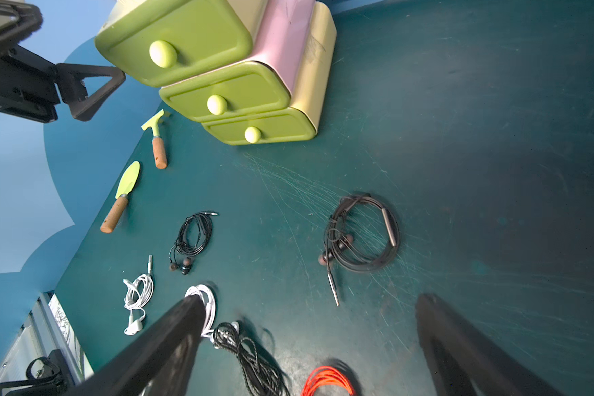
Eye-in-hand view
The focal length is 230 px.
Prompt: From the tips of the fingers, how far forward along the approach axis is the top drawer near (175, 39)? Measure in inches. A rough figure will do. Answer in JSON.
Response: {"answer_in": 8}

